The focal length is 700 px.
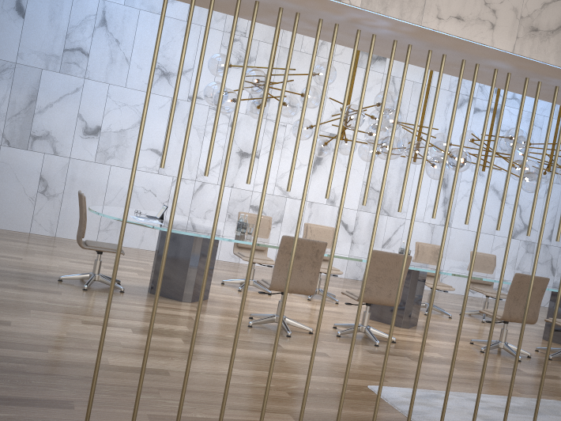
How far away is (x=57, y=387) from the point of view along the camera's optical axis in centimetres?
442

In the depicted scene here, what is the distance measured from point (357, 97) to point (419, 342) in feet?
18.4

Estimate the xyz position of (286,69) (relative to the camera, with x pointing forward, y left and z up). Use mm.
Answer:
(3870, -33, 783)

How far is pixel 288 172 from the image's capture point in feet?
39.7

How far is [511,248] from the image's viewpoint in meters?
13.7

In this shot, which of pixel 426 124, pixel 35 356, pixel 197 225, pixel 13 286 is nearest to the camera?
pixel 35 356

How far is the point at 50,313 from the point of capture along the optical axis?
245 inches

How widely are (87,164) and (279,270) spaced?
17.0 feet

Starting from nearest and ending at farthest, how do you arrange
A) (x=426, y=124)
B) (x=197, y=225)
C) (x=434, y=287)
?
(x=434, y=287)
(x=197, y=225)
(x=426, y=124)

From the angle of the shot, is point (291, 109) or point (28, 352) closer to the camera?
point (28, 352)

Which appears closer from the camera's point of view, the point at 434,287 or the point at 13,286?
the point at 434,287

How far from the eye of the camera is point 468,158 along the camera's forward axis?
8.45m

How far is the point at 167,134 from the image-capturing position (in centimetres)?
370

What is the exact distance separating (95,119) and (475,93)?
696 cm

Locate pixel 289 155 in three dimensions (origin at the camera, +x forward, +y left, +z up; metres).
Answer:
(12.09, -0.16, 0.95)

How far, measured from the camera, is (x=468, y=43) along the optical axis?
13.1ft

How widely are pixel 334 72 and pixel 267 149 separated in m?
3.96

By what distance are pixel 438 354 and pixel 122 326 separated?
338 cm

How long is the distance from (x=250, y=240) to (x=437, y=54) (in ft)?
11.5

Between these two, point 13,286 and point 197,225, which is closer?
point 13,286

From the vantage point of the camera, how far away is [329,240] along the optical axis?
954cm

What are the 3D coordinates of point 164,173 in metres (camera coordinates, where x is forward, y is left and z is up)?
(11.44, 1.88, 0.60)

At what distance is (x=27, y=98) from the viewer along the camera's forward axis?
10.7m
